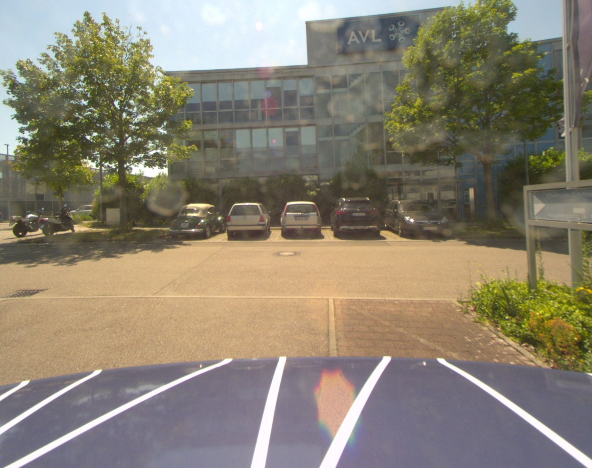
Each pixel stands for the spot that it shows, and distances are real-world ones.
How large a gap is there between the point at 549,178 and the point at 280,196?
1455 centimetres

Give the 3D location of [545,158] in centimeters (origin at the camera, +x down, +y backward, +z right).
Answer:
(-428, -1749, 1389)

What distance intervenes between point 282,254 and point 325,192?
9.34 meters

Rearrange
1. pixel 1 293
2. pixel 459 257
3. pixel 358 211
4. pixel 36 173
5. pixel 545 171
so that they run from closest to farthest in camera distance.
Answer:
pixel 1 293
pixel 459 257
pixel 358 211
pixel 545 171
pixel 36 173

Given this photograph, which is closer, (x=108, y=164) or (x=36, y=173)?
(x=108, y=164)

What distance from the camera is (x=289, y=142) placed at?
25.1m

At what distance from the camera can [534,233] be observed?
148 inches

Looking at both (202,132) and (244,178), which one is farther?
(202,132)

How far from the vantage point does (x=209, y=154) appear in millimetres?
21961

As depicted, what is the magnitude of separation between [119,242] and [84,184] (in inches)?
526

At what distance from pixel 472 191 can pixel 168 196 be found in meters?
18.5

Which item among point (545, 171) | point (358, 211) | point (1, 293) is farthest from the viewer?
point (545, 171)

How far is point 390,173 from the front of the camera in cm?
2307

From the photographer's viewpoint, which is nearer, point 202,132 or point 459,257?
point 459,257

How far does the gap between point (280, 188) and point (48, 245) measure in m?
11.3

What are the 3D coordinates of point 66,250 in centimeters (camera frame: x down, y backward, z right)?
(59, -1077, -821)

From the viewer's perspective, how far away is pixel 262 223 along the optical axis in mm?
12395

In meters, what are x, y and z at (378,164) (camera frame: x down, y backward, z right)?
(-6.08, -26.59, 7.06)

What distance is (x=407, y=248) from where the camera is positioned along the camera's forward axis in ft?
35.8

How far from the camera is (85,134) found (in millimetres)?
13186

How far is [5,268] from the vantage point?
8.05 meters

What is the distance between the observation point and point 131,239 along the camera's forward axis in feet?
40.7

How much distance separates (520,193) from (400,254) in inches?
499
